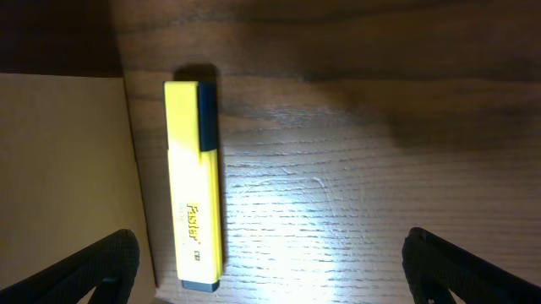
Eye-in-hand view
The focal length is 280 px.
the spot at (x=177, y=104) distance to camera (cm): 12.7
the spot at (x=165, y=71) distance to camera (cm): 13.9
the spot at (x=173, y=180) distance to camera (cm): 13.9
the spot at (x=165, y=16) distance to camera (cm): 13.2
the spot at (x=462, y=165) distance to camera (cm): 12.6
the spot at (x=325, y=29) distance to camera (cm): 12.2
